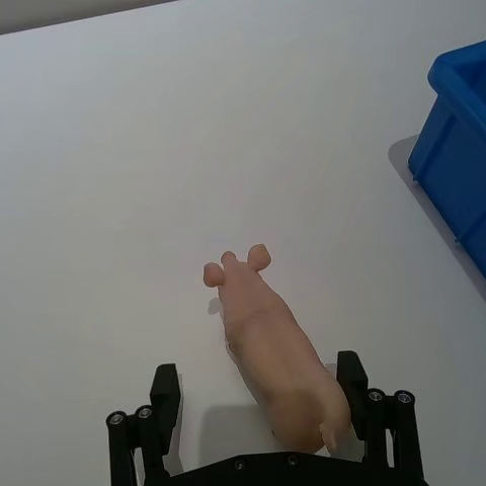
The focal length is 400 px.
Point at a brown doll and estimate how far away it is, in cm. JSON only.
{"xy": [302, 399], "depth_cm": 14.1}
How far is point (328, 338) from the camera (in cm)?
19.6
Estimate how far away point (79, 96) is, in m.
0.286
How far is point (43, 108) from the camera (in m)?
0.280
